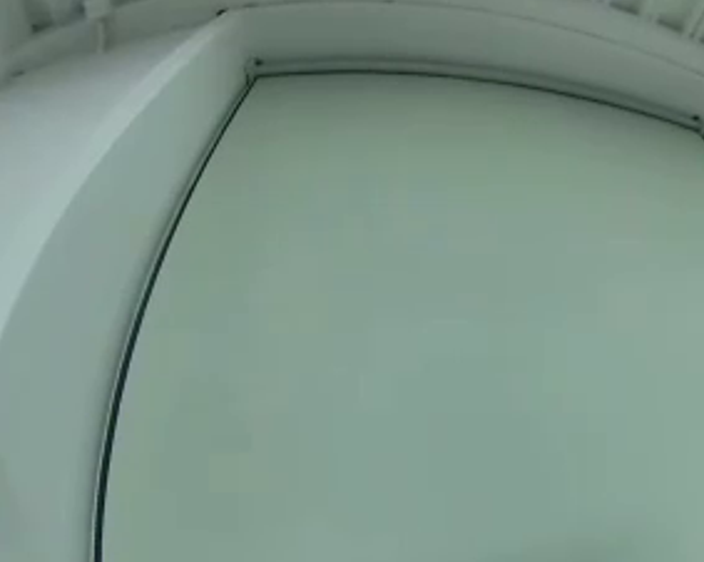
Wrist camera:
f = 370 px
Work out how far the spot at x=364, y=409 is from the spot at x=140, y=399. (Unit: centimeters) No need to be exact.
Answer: 36
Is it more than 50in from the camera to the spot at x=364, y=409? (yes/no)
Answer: no
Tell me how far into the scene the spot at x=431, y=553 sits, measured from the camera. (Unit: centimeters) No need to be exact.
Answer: 36
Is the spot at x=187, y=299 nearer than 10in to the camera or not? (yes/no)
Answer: no
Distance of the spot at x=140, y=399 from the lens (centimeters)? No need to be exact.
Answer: 58
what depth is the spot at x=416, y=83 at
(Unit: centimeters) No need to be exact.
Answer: 126
